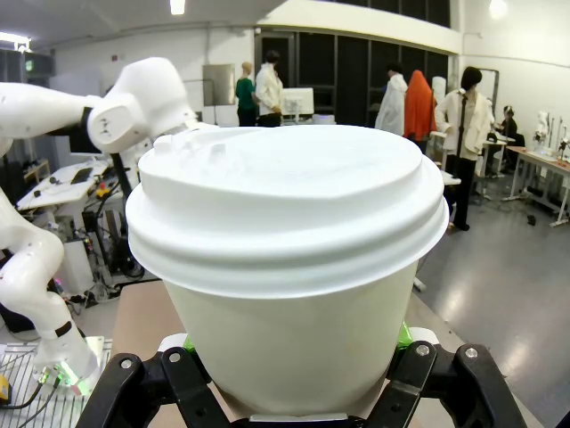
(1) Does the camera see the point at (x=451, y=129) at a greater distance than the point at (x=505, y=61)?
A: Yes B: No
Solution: B
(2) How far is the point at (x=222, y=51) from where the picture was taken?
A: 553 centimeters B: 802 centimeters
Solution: A
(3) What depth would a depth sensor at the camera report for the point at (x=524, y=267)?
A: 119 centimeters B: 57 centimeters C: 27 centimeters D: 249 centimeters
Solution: D
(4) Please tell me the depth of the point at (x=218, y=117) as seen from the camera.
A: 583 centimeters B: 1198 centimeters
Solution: A
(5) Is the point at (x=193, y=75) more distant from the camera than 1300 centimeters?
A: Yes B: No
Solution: B
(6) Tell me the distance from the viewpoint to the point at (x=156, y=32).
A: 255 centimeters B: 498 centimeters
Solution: B
